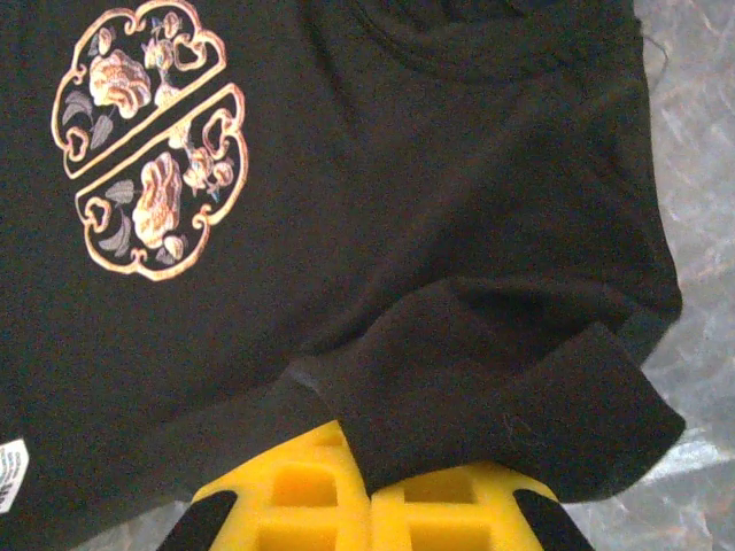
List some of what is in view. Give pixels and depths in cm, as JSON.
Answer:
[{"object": "emblem", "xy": [151, 189], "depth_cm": 24.5}]

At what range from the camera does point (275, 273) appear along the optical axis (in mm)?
218

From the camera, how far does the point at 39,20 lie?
27.6 cm

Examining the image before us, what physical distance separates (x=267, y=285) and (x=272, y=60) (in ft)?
0.35

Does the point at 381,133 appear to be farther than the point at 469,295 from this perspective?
Yes

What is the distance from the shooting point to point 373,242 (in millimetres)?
198

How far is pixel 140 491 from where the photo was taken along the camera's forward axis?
255 millimetres

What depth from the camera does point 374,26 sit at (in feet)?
0.63

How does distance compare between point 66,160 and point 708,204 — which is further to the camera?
point 66,160

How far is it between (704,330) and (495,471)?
0.422ft

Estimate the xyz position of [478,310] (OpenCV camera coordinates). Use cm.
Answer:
(4.0, 1.5, 17.0)

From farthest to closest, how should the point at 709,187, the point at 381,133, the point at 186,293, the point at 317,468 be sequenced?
1. the point at 186,293
2. the point at 381,133
3. the point at 709,187
4. the point at 317,468

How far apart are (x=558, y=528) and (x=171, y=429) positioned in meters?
0.24

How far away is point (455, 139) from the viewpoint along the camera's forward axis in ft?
0.60

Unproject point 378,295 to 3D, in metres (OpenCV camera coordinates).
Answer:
(0.003, 0.010, 0.197)

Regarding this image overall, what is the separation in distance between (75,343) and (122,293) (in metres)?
0.06

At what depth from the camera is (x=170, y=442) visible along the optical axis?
0.25 meters

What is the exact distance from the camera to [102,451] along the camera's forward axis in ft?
0.89
